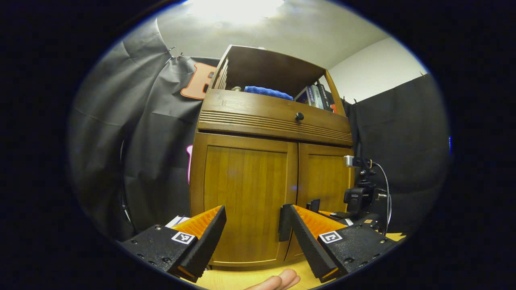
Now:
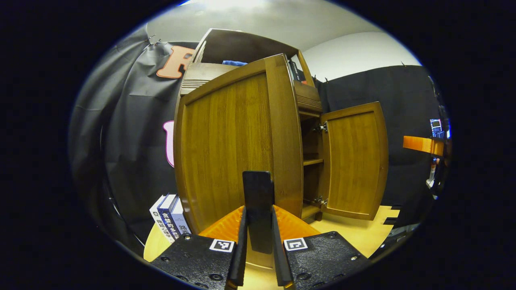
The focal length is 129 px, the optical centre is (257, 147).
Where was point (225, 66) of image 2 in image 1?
[247, 94]
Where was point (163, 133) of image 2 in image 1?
[185, 155]
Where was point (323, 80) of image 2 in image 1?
[352, 102]
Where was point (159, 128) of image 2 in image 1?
[182, 151]
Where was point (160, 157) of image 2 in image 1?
[181, 178]
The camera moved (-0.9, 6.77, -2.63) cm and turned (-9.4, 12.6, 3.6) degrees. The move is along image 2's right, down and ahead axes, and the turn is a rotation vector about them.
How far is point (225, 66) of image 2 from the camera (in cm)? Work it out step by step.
Match in image 1: (247, 94)
Lens distortion: too large to triangulate
Depth: about 32.9 cm
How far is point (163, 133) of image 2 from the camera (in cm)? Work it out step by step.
Match in image 1: (185, 155)
Lens distortion: too large to triangulate
Depth: about 52.5 cm
